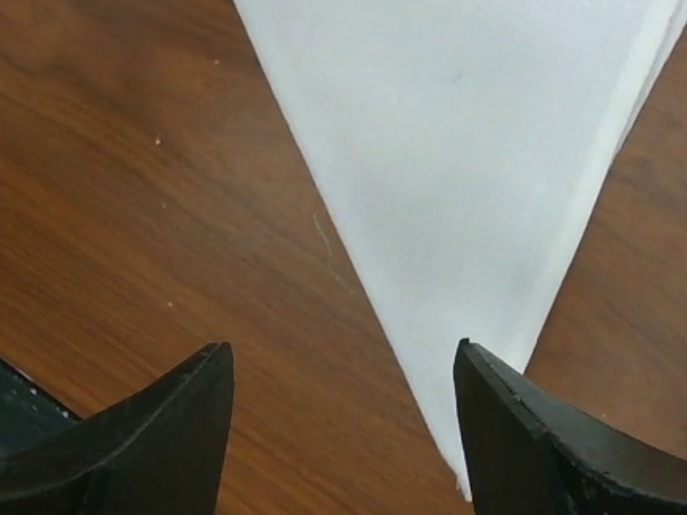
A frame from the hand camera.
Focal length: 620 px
> Which is farther away in this picture, the spot at pixel [390, 476] or the spot at pixel [600, 19]?
the spot at pixel [390, 476]
> Which is farther away in this picture, the spot at pixel [144, 370] or the spot at pixel [392, 52]?
the spot at pixel [144, 370]
> Which is farther away in this picture, the spot at pixel [245, 267] or the spot at pixel [465, 71]?
the spot at pixel [245, 267]
> I want to know how far the spot at pixel [465, 71] is from the spot at pixel [390, 476].
18.2 cm
